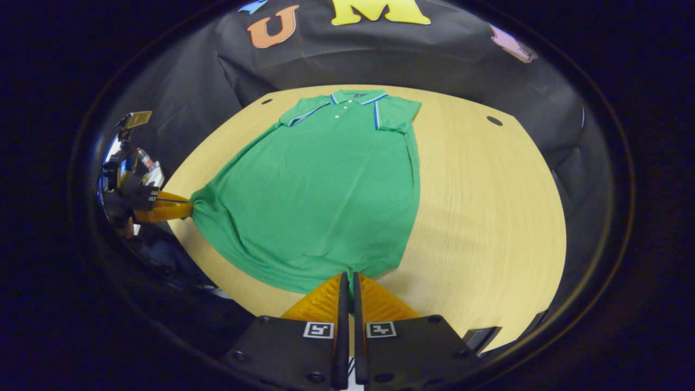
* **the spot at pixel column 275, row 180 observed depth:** 10.9 inches
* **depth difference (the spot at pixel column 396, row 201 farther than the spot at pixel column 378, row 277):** 2.1 inches
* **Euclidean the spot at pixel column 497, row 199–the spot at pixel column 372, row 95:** 17.6 inches
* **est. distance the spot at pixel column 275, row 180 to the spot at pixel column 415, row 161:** 9.3 inches
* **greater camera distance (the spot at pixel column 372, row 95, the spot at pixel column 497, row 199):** The spot at pixel column 372, row 95
